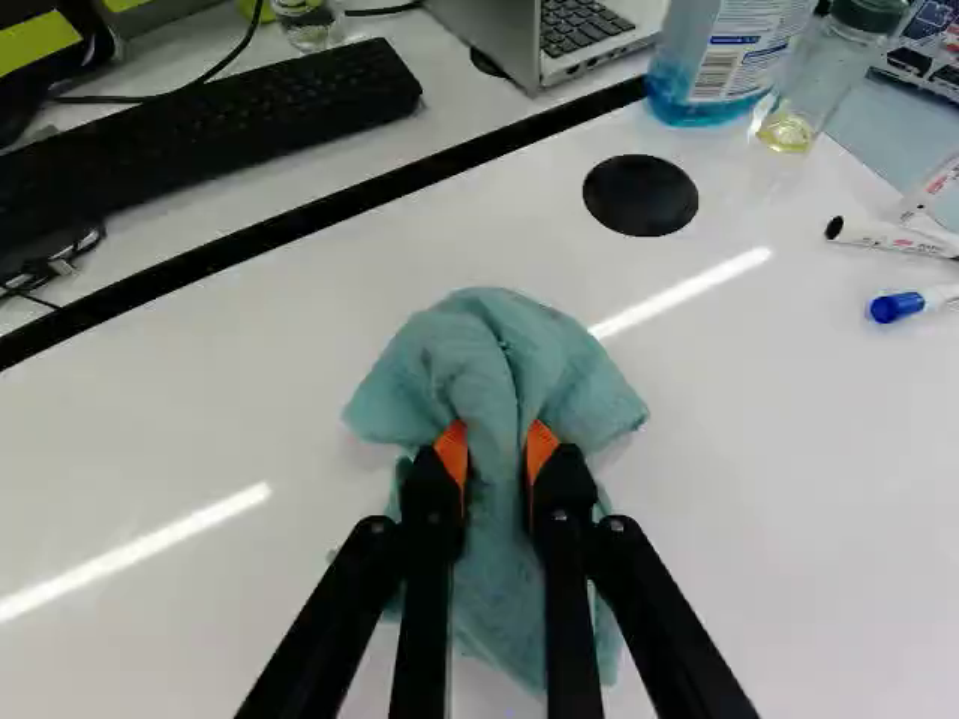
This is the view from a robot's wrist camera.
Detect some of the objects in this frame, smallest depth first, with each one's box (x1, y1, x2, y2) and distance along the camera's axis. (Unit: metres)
- clear glass bottle: [757, 0, 908, 153], 0.231 m
- blue liquid bottle: [647, 0, 815, 126], 0.262 m
- silver laptop: [426, 0, 668, 93], 0.284 m
- black keyboard: [0, 39, 423, 282], 0.310 m
- black keyboard: [541, 0, 635, 58], 0.343 m

